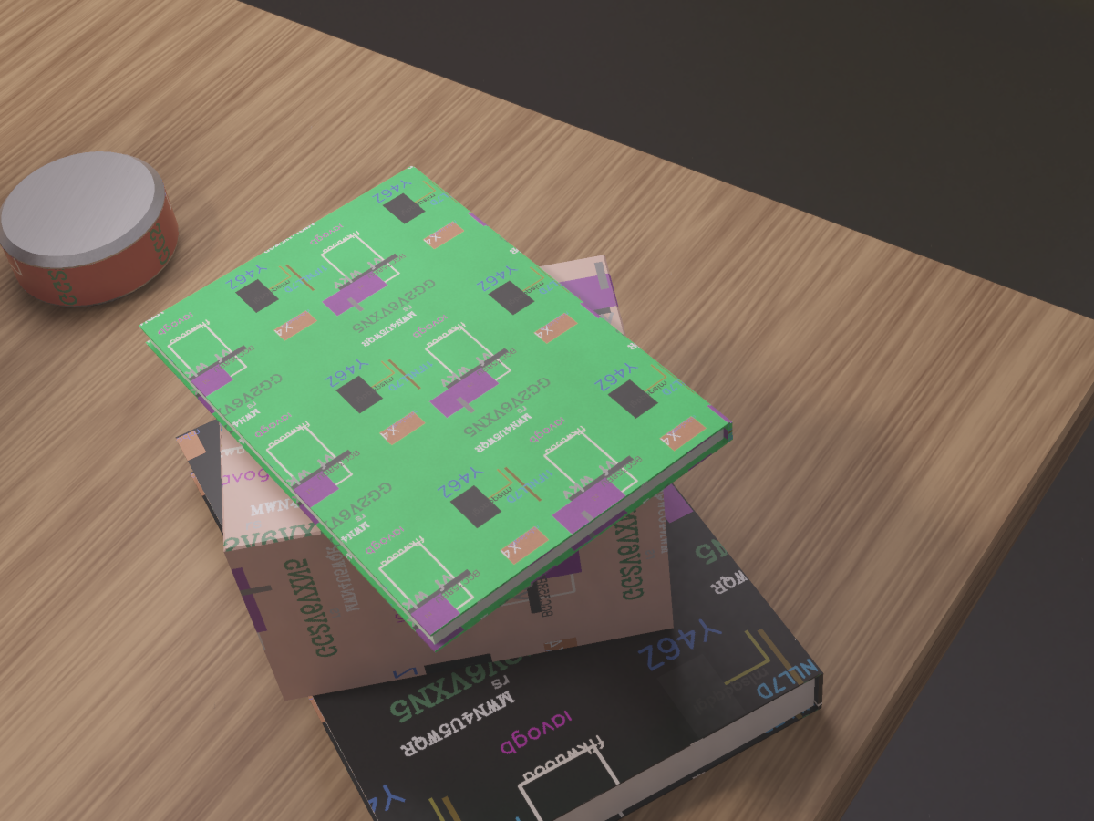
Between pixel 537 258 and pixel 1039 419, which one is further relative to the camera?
pixel 537 258

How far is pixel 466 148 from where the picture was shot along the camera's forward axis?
89.0cm

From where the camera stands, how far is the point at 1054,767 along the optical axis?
1.278 metres

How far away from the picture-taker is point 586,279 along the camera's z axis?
64.0cm

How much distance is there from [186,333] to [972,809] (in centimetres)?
84.5

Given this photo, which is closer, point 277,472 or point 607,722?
point 277,472

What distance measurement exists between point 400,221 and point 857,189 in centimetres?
113.8

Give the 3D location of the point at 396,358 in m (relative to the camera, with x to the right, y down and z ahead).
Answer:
(-0.054, -0.019, 0.609)

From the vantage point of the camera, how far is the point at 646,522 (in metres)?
0.597

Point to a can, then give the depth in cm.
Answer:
(88, 229), 82.4 cm

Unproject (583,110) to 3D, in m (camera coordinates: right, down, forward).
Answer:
(0.040, -0.328, 1.847)

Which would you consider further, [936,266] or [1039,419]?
[936,266]

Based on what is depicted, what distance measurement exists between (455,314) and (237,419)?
88 mm

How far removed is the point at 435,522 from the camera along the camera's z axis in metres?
0.558

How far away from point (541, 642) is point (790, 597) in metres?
0.110

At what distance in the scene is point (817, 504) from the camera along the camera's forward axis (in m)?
0.714

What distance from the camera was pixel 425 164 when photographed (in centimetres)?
88.5

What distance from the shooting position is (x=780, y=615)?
26.73 inches
